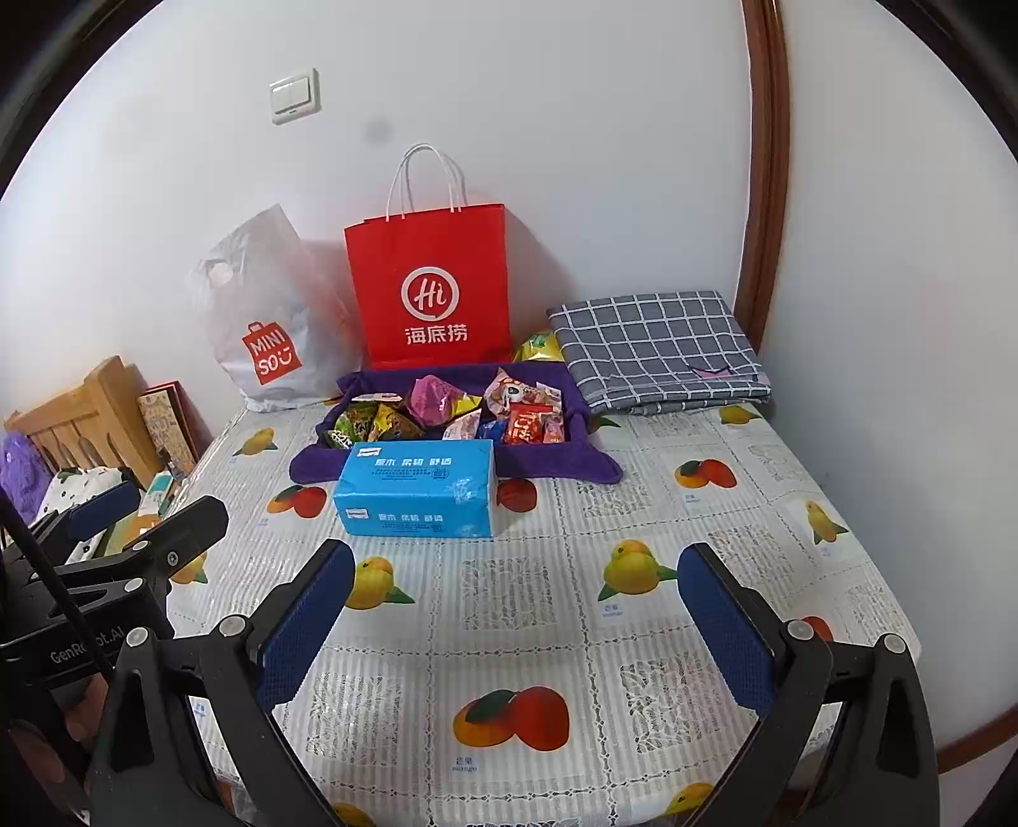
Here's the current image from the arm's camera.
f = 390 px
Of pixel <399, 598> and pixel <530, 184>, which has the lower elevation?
pixel <399, 598>
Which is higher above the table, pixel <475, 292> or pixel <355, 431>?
pixel <475, 292>
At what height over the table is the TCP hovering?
8 inches
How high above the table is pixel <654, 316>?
3 inches
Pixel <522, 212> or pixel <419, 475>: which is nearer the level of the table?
pixel <419, 475>
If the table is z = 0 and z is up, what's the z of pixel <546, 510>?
0 inches
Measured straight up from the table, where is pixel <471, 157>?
14 inches
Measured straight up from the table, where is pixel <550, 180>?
12 inches
